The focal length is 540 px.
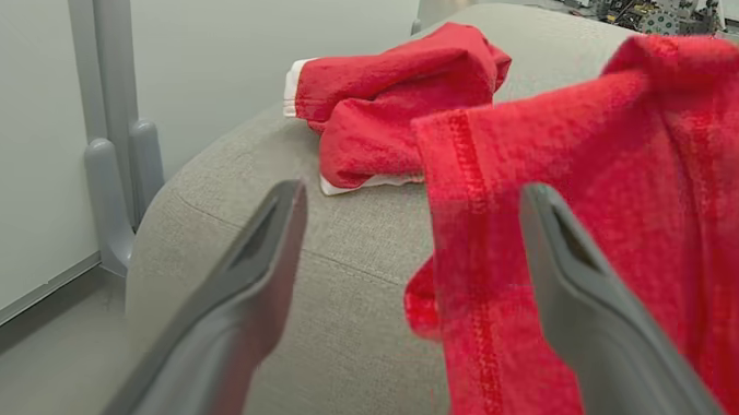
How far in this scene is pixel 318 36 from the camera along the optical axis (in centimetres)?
102.5

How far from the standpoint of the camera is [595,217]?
144mm

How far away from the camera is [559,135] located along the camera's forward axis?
0.142 meters

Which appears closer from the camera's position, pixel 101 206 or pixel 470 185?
pixel 470 185

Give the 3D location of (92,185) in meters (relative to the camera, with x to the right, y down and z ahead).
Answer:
(-0.339, -0.029, 0.666)

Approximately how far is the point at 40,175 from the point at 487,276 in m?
0.607

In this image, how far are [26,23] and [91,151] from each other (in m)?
0.165

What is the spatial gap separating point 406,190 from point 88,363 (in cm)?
48.6

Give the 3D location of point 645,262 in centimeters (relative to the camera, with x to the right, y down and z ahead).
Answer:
(7.6, 1.5, 14.3)

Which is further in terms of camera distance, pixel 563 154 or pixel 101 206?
pixel 101 206

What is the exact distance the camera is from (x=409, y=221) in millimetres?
391

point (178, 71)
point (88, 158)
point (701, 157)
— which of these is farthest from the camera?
point (178, 71)

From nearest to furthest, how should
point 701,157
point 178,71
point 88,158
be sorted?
1. point 701,157
2. point 88,158
3. point 178,71

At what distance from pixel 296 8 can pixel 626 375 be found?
0.955m

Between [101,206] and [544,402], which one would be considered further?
[101,206]

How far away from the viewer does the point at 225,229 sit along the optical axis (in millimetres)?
404

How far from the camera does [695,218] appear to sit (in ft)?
0.458

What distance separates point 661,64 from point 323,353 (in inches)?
11.62

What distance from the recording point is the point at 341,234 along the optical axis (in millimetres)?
387

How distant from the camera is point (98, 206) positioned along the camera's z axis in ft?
2.245

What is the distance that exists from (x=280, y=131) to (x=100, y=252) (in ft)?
1.282

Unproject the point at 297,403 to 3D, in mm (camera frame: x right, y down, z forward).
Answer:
(-51, 141, 397)

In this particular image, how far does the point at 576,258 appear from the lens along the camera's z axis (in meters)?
0.082
